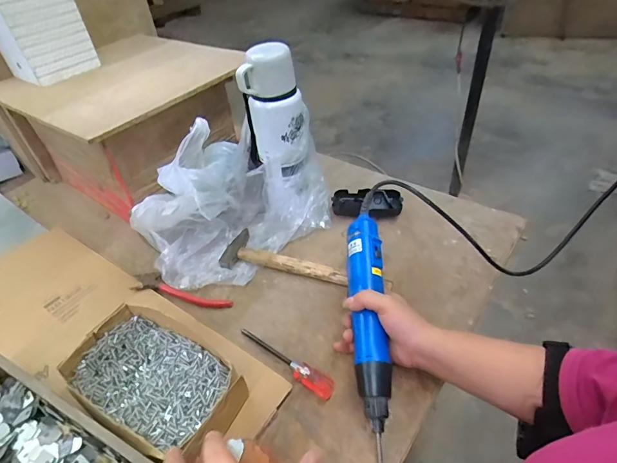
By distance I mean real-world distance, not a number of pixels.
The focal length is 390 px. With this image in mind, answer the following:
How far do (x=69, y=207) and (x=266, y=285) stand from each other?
16.24 inches

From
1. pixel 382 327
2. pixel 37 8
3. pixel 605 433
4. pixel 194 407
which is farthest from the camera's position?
pixel 37 8

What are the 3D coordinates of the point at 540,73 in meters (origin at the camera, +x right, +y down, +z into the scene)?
(1.440, -0.979, 2.403)

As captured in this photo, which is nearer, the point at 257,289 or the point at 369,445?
the point at 369,445

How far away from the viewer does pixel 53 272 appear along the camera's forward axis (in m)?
0.571

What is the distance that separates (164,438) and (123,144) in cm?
38.4

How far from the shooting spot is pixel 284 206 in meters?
0.611

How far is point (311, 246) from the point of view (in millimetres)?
593

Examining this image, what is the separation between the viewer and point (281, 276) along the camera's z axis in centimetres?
55.1

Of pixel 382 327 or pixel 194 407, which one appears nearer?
pixel 194 407

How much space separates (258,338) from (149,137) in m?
0.330

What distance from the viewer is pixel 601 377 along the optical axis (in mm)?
312

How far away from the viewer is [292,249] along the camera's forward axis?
0.588 m

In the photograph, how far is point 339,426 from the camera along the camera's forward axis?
39.8cm

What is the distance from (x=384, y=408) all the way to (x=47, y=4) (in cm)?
71.6

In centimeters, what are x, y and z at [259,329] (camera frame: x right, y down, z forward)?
(-6.2, 12.4, 49.0)

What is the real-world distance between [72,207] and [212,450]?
0.578 meters

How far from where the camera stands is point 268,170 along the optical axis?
57.9 centimetres

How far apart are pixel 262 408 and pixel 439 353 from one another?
0.626 ft

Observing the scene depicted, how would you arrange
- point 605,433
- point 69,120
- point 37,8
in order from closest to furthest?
point 605,433 < point 69,120 < point 37,8

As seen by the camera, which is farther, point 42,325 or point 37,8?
point 37,8

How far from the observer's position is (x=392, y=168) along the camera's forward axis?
1.901 metres

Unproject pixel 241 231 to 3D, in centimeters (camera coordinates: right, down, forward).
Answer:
(-10.6, 0.1, 61.1)
